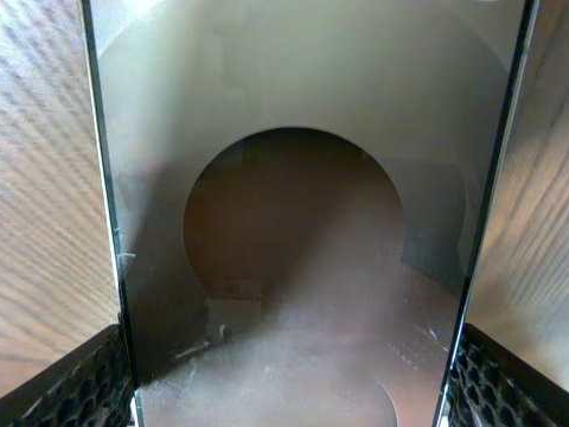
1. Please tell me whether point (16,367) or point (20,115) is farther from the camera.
In terms of distance to the camera, between point (16,367) and point (20,115) the larger belongs to point (16,367).
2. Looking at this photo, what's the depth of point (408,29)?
The distance from the camera to point (408,29) is 2.6 inches.
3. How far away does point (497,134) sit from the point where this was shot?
Point (497,134) appears at a camera distance of 2.8 inches.
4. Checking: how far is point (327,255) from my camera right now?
Point (327,255) has a depth from the camera of 3.1 inches.
